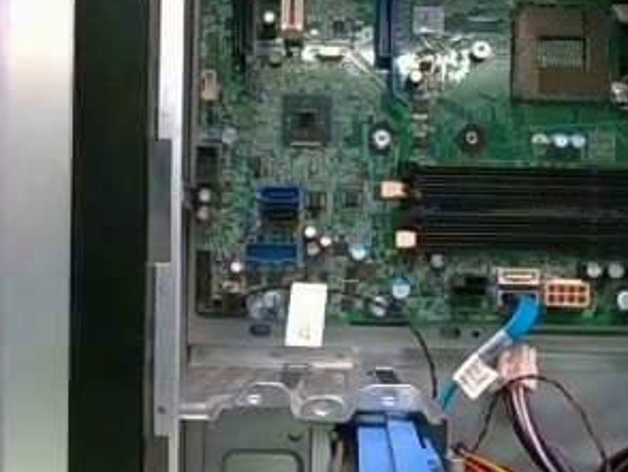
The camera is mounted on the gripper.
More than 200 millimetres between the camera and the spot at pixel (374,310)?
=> yes
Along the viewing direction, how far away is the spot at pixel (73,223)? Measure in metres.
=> 0.211 metres
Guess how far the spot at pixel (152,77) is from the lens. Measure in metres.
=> 0.216 metres
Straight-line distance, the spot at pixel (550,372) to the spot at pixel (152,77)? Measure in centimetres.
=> 23.2 centimetres
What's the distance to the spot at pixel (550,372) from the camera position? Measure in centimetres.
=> 36.8 centimetres
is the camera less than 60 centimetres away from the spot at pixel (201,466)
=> yes
